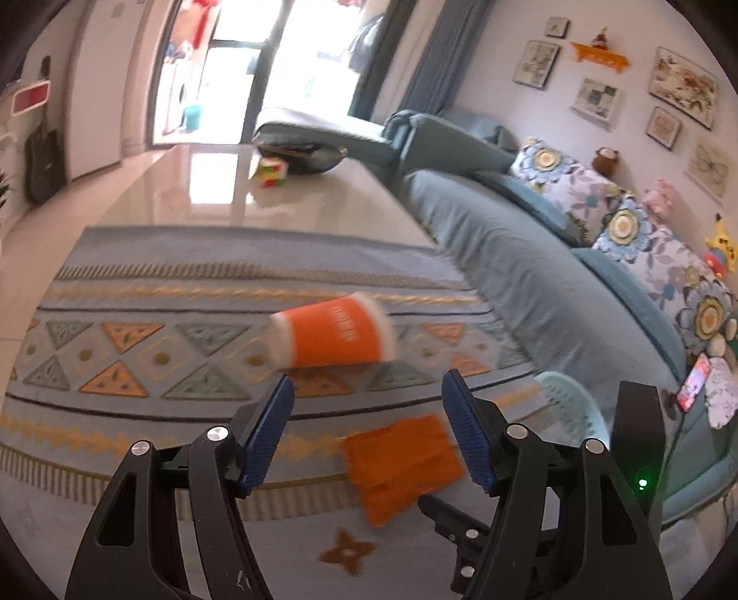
camera-to-spot at x=233, y=98 minus camera-to-spot at x=478, y=287? Use centimeters. Roughly is fine.
157

how much further back is the spot at x=536, y=317 compared to the spot at x=193, y=377
Use centimeters. Roughly is fine.
48

What's the camera depth reading for the orange cup @ x=335, y=333? Use centimeters. Roughly is fine.
25

Please tell me the depth of the spot at x=263, y=431 as seen from the camera. Use centimeters. Roughly is fine.
8

